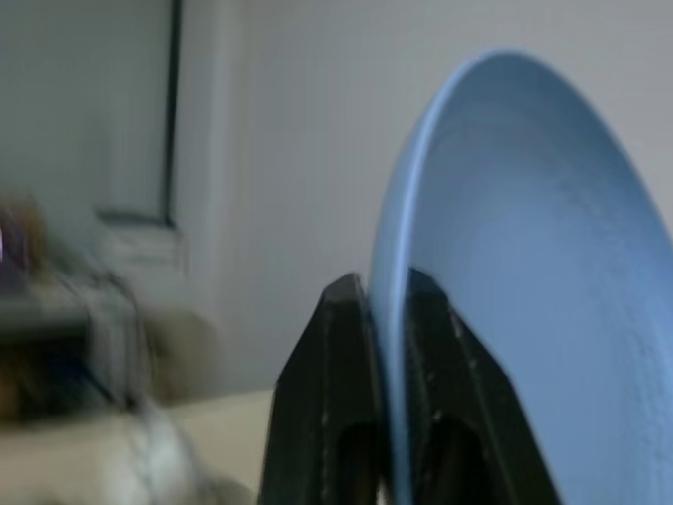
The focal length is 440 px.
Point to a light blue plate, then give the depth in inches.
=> 537,268, 6.5 inches
